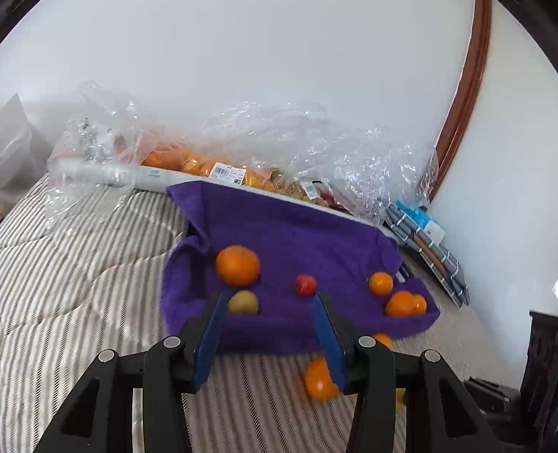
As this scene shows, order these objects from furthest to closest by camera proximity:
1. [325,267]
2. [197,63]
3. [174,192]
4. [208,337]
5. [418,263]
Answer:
[418,263] > [197,63] > [325,267] > [174,192] > [208,337]

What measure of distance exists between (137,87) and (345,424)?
1.853 feet

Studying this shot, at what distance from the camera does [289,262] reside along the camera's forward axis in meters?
0.276

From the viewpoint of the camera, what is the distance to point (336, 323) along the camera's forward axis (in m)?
0.085

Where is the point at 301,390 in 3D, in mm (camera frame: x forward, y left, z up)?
(147, -19, -129)

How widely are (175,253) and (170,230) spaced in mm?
98

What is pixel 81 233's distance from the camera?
0.180 m

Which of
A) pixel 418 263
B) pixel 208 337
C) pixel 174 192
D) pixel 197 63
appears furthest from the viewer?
pixel 418 263

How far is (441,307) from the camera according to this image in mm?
339

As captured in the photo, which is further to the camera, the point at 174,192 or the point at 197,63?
the point at 197,63

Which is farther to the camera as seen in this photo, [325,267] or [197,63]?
[197,63]

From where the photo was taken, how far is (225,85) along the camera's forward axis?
1.224 ft

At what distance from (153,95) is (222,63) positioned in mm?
144

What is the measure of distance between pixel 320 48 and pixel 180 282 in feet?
1.652

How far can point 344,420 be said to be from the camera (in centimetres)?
13.0

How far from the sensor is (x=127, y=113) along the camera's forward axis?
197mm

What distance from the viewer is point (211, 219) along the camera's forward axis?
277 mm

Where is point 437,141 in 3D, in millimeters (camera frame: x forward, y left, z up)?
(608, -541, 297)

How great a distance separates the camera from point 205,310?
9.2cm

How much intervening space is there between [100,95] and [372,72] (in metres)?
0.549

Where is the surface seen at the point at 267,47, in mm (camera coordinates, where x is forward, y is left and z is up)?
(351, 18, 354)

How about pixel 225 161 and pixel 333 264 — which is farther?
pixel 225 161

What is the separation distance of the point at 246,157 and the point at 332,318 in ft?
1.189
